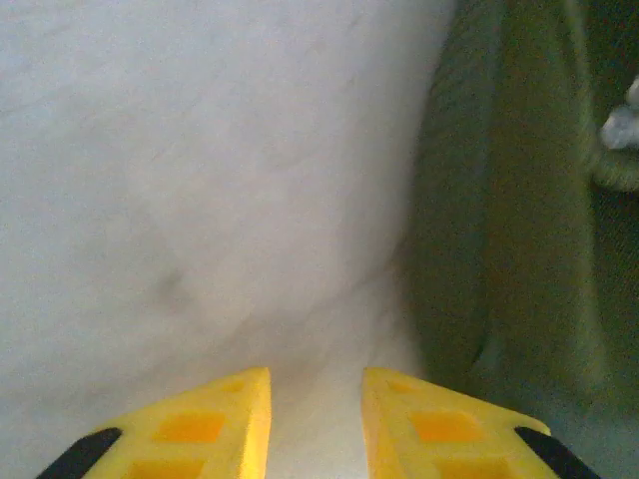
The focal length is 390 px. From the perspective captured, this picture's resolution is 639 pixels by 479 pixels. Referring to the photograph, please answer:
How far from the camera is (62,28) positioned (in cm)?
8.3

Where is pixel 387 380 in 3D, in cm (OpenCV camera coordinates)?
(1.6, 2.9, 8.2)

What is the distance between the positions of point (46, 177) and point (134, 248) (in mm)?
23

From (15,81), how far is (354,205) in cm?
8.1

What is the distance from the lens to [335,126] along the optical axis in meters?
0.106

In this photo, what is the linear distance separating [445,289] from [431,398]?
4.8 cm

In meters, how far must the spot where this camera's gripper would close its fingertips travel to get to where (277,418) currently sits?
0.015

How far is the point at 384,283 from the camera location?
11.1 cm

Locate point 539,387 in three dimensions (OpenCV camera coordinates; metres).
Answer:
(0.070, 0.045, 0.120)

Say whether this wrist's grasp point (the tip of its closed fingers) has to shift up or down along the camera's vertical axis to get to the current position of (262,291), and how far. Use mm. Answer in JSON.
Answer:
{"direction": "up", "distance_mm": 22}

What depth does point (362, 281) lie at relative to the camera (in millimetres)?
108

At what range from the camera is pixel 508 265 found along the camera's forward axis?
11.8 cm

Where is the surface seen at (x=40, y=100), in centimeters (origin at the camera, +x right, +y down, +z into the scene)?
(-5.7, -2.9, 8.1)

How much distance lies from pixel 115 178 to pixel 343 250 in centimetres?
5.8

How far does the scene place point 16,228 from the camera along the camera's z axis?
0.079 m

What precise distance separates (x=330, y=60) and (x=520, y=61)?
0.199ft

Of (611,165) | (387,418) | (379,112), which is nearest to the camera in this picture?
(387,418)

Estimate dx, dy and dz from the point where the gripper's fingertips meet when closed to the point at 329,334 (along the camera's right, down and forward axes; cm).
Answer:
(0.3, -1.0, 1.2)

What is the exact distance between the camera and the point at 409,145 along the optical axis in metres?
0.115

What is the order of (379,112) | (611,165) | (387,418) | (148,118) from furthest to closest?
1. (611,165)
2. (379,112)
3. (148,118)
4. (387,418)

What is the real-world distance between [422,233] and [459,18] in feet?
0.223

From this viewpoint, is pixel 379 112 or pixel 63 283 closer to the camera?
pixel 63 283

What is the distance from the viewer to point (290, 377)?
0.328 feet

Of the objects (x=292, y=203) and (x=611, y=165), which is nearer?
(x=292, y=203)

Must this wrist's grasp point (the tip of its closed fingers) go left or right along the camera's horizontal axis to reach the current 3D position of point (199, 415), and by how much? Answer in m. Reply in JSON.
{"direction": "left", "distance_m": 0.022}

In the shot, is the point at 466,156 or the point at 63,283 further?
the point at 466,156

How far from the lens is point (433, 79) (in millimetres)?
118
